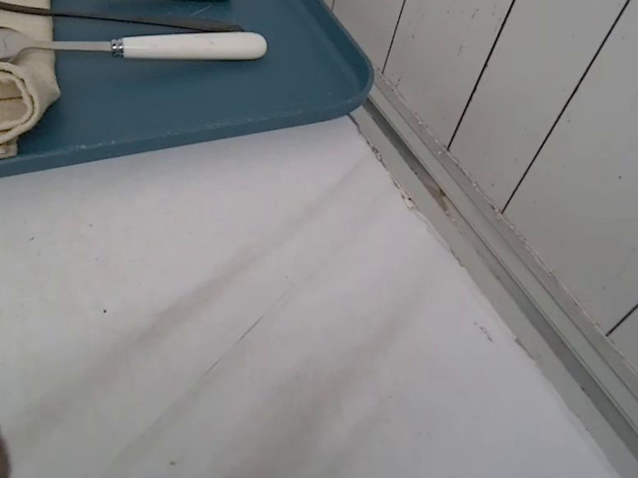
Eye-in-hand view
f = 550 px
- From where this photo was taken, how far away is the spot at pixel 326,334 in cm? Number only.
= 23.0
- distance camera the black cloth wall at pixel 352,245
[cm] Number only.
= Black cloth wall not found
- Between the blue tray at pixel 170,94 and the spot at pixel 285,266, which is nearer the lens?
= spot at pixel 285,266
- Check whether the distance from the camera to the spot at pixel 24,420 is below 10 cm.
= No
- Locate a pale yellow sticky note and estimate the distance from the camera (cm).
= No pale yellow sticky note in view
